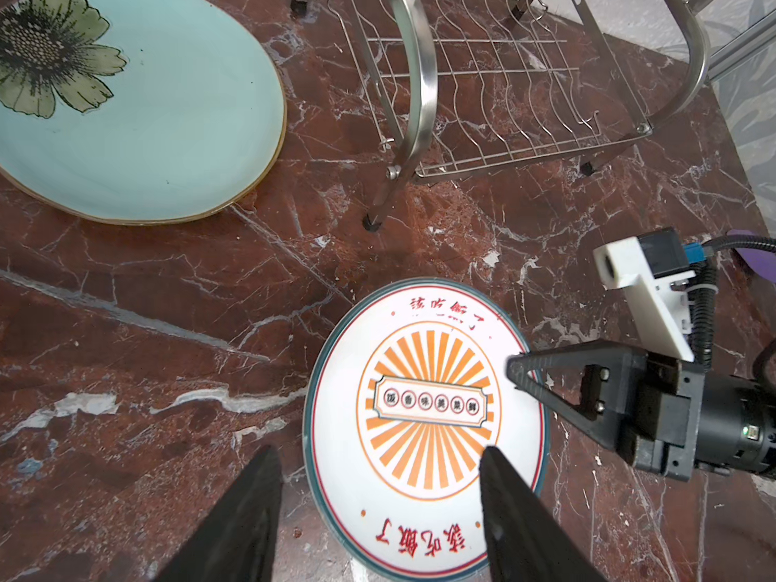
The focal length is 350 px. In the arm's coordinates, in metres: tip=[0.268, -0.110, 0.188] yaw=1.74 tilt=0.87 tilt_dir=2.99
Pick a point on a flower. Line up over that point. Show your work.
Flower: pixel (35, 49)
Where the gripper would land: (303, 435)
Error right in the image ≈ -0.204 m
Error up in the image ≈ 0.242 m
Image right, in the arm's axes = (cos(yaw), sin(yaw)) = (cos(1.74), sin(1.74)) = (-0.168, 0.986)
Image up, in the arm's axes = (-sin(yaw), cos(yaw)) = (-0.986, -0.168)
Move = error right * image right + error up * image up = -0.204 * (-0.168, 0.986) + 0.242 * (-0.986, -0.168) = (-0.204, -0.242) m
Target = tip + move = (0.268, -0.110) + (-0.204, -0.242) = (0.064, -0.352) m
Distance to move = sqrt((-0.204)^2 + (-0.242)^2) = 0.317 m
Lined up to begin with (within 0.02 m)? 0.317 >= 0.02, so no
